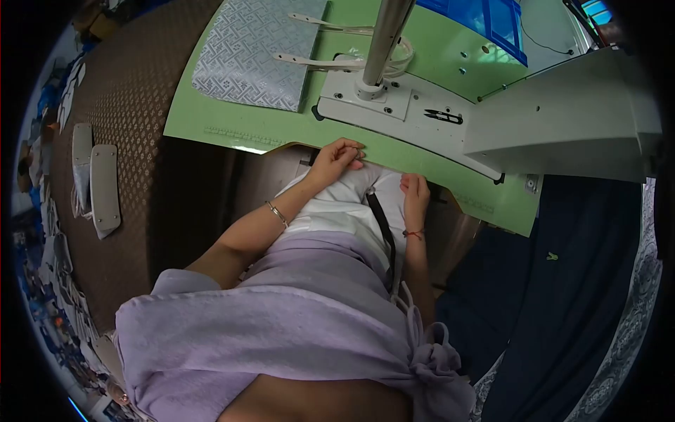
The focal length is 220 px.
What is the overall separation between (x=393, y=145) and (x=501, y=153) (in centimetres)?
33.3

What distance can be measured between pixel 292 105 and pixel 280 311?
40.3cm

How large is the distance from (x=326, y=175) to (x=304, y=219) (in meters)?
0.098

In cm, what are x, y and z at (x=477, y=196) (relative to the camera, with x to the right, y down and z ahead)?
(35.4, -3.7, 49.3)

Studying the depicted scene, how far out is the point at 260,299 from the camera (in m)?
0.175

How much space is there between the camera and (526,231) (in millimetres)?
506

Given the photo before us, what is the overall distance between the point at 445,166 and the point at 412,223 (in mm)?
183

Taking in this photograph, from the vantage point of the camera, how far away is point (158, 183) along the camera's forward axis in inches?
20.66

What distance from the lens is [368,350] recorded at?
16.3 cm

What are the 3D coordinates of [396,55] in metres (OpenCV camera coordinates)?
(0.135, -0.388, 0.428)

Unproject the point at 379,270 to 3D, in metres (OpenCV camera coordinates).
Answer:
(0.069, 0.114, 0.400)

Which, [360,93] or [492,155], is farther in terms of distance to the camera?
[492,155]

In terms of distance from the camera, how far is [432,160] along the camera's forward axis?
18.93 inches

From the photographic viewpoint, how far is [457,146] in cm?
47.0

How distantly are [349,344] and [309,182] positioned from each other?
0.314m

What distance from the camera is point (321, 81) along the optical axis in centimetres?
44.1

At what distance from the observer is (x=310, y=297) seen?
0.187 m

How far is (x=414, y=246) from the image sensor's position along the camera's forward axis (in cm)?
41.3

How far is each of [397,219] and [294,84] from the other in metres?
0.381
